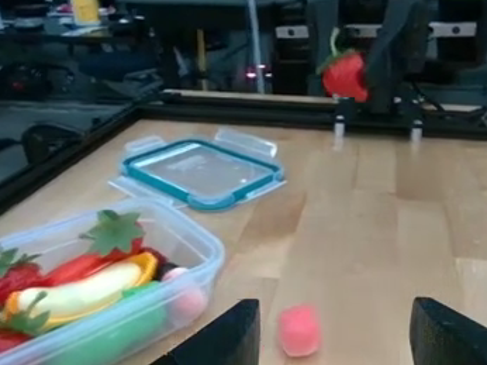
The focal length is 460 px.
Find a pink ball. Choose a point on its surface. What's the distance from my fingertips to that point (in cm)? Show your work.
Where the fingertips would meet: at (333, 322), depth ≈ 11.0 cm
Pink ball: at (297, 320), depth ≈ 28.4 cm
Ahead = object depth - fingertip depth = 28.4 - 11.0 = 17.4 cm
Right of the fingertips ≈ -0.6 cm
Down from the fingertips ≈ 2.9 cm
Straight-line distance = √(ahead² + right² + down²) = √(17.4² + (-0.6)² + 2.9²) = 17.7 cm
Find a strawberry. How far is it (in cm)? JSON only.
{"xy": [16, 275], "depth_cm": 28.2}
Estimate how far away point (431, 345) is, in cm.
9.1
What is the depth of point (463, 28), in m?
0.358
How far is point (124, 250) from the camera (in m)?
0.305
